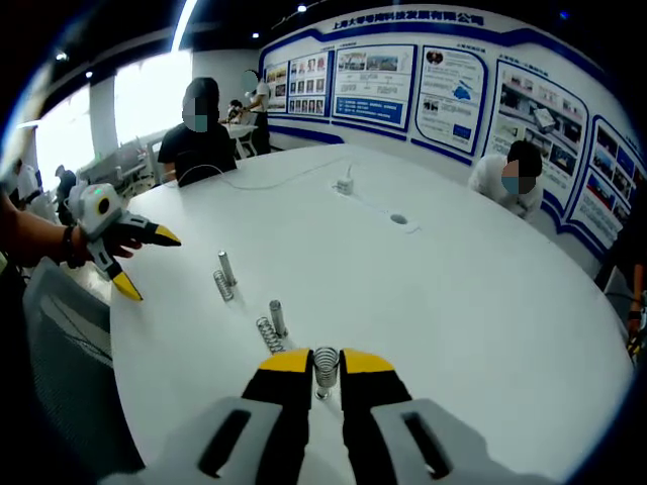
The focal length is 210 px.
Query: Say the depth of the surface at [449, 325]. I need it in m. Round it. Answer in JSON.
Result: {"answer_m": 0.25}
Query: Say the depth of the surface at [362, 198]. I need it in m. Round it. Answer in JSON.
Result: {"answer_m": 0.53}
Query: Say the depth of the surface at [315, 106]. I need it in m. Round it. Answer in JSON.
Result: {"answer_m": 2.70}
Query: Say the depth of the surface at [297, 77]. I need it in m. Round it. Answer in JSON.
Result: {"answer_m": 2.63}
Query: Say the depth of the surface at [243, 305]. I need it in m. Round it. Answer in JSON.
Result: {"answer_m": 0.26}
Query: Say the depth of the surface at [344, 130]. I need it in m. Round it. Answer in JSON.
Result: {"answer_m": 2.56}
